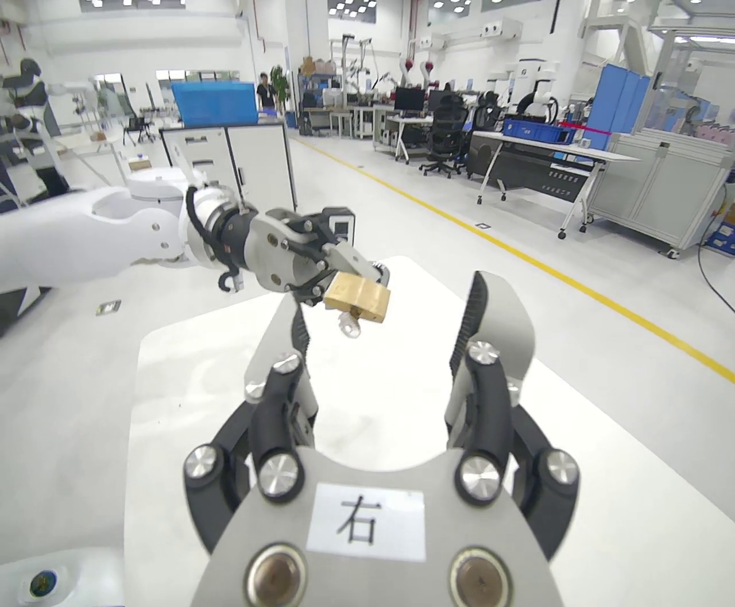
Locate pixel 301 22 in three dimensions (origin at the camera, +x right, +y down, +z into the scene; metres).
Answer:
(-1.530, -5.703, 5.343)

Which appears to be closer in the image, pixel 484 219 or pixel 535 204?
pixel 484 219

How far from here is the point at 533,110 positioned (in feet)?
11.42

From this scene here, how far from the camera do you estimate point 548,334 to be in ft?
4.86

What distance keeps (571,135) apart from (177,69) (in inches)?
281.96

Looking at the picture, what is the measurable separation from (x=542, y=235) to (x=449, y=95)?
10.127 ft

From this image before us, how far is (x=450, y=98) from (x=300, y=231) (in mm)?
5136

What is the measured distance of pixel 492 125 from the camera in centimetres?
406.3

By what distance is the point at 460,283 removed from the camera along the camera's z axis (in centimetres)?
191.1

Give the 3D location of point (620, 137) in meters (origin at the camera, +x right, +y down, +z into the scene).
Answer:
(2.280, -1.417, 2.342)

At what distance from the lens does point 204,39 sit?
197.58 inches

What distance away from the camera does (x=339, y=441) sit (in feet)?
1.15

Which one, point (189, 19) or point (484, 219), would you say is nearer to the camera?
point (484, 219)

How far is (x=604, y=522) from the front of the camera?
0.27 metres

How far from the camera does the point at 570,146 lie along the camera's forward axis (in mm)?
2367

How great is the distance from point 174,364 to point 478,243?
2389mm

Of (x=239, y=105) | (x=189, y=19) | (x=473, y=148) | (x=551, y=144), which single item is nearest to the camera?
(x=239, y=105)
